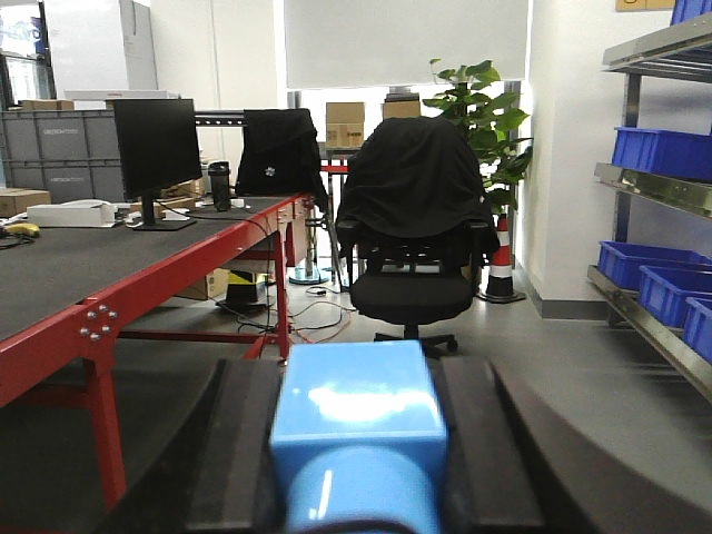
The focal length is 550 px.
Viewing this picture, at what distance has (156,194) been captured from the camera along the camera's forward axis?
2244 millimetres

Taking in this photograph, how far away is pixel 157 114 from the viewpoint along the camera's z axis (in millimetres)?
1828

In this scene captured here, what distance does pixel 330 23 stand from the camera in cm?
344.6

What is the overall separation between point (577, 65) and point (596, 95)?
16.6 cm

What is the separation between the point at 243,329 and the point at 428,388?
2.814 m

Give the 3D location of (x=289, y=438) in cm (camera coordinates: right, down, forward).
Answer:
(-1.0, 2.8, 8.2)

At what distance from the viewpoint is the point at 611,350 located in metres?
2.512

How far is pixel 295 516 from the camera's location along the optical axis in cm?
7.9

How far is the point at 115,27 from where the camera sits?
3.201 meters

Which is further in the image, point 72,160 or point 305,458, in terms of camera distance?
point 72,160

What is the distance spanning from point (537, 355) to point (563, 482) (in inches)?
101.49

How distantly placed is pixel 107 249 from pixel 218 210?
0.648 metres

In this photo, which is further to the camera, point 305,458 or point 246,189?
point 246,189

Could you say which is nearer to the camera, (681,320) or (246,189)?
(681,320)

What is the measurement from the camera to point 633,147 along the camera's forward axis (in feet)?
7.065

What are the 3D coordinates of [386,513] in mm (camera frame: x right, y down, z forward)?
(4, 34, 71)

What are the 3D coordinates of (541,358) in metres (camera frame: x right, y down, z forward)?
(0.822, 0.488, 2.457)

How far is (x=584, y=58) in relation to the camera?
257.6 centimetres

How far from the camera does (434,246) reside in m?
2.339

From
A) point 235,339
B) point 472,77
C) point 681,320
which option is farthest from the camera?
point 472,77

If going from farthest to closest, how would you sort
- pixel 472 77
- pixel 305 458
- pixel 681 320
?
1. pixel 472 77
2. pixel 681 320
3. pixel 305 458

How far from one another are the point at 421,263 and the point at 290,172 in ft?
2.521

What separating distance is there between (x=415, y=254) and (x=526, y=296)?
1174 millimetres
